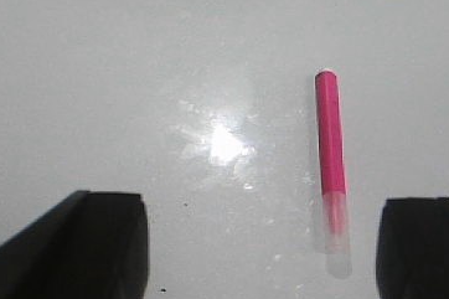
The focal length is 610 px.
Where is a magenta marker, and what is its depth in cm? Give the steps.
Pixel: (328, 99)
Edges: (325, 69), (338, 251)
Size in pixels = sqrt((338 - 325)^2 + (251 - 69)^2) = 182 px
True size ≈ 12.5 cm
Depth = focal length * true size / size in pixels = 610 * 12.5 / 182 = 41.9 cm
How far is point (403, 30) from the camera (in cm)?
46.6
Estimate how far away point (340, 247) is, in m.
0.37
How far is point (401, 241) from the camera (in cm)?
9.7
